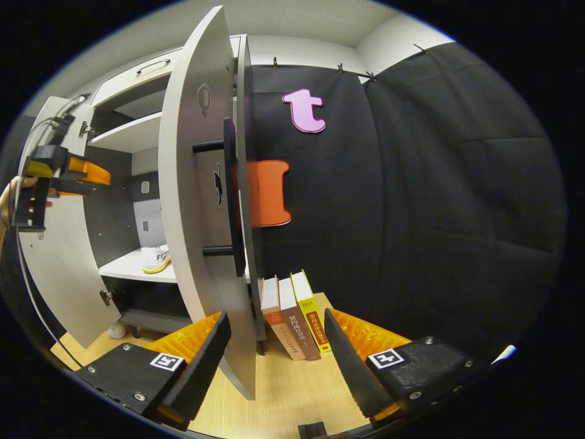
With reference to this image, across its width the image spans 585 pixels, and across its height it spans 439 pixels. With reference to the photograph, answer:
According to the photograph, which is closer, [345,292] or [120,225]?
[120,225]

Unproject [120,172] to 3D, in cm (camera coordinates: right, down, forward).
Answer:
(-63.4, -20.8, 49.9)

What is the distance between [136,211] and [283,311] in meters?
0.686

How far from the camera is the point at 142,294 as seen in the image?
0.523 meters

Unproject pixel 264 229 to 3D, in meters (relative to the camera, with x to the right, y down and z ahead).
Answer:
(-0.114, 0.046, 0.784)

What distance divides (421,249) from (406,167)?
40.2 cm

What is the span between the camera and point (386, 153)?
32.14 inches

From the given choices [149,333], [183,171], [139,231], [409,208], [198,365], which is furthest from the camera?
[409,208]

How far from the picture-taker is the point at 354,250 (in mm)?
850

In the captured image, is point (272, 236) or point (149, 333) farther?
point (272, 236)

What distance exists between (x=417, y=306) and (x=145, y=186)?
1274 millimetres

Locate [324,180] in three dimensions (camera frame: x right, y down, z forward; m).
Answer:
(0.137, -0.184, 0.801)

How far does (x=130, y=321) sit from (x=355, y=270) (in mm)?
937

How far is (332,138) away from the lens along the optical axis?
0.790 meters

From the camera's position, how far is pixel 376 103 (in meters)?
0.783

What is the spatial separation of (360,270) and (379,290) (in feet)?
0.656

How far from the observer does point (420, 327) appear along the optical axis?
2.019 feet

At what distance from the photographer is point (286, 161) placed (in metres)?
0.768

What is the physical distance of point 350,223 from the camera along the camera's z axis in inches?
32.85

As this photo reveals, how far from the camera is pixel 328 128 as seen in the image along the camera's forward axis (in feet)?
2.569

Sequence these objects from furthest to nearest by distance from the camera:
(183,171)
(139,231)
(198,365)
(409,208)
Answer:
(409,208), (139,231), (183,171), (198,365)

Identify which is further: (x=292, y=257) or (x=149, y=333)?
(x=292, y=257)

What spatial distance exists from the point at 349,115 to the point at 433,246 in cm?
75.6
